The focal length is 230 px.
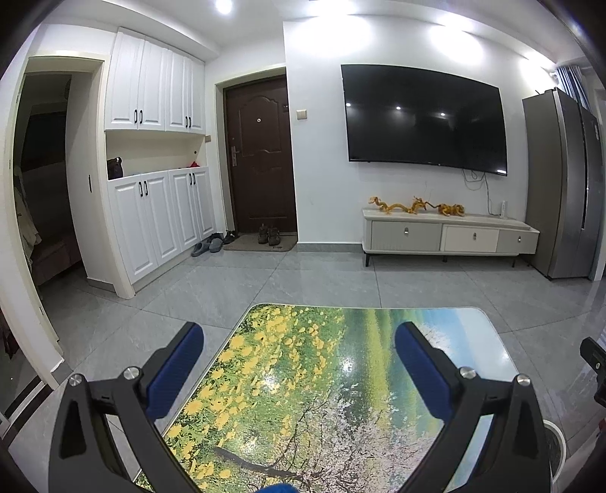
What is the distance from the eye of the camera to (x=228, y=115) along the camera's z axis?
248.6cm

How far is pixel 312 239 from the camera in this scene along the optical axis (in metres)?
2.219

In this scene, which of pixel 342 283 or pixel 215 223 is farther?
pixel 215 223

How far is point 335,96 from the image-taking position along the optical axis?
164.5cm

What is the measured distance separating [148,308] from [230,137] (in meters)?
2.232

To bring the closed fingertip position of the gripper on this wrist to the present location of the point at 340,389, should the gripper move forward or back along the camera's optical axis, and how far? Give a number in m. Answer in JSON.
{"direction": "forward", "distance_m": 0.195}

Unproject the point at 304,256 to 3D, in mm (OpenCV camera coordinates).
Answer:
(44, 10, 2116)

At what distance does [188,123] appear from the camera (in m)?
2.057

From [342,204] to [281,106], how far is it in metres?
1.462

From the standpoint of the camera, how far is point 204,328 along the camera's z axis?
47.60 inches

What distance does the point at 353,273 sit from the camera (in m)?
1.757

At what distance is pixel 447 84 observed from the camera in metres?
1.295

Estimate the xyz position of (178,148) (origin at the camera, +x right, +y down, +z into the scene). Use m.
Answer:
(-1.398, -1.236, 2.219)

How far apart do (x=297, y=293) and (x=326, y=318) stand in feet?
3.390

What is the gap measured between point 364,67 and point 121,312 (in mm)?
2752

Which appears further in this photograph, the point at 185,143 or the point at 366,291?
the point at 185,143

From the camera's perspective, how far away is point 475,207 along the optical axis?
5.580 feet

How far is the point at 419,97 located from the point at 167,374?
7.203 feet

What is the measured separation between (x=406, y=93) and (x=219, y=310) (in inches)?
86.60

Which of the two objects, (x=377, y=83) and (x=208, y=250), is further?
(x=208, y=250)

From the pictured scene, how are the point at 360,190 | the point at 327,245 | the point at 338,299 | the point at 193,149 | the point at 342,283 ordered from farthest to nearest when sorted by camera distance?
the point at 193,149
the point at 327,245
the point at 360,190
the point at 342,283
the point at 338,299

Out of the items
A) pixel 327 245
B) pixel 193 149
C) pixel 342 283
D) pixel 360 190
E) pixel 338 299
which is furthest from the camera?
pixel 193 149

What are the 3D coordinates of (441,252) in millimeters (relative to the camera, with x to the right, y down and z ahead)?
(1163, -29, 1665)

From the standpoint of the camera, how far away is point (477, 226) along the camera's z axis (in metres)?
1.507

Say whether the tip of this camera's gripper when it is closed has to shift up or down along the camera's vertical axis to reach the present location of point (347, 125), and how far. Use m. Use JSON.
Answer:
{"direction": "up", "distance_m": 1.096}

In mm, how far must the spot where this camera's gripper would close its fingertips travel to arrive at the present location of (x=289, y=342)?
343

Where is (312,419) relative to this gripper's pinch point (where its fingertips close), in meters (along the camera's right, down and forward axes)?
(0.018, 0.201, 0.147)
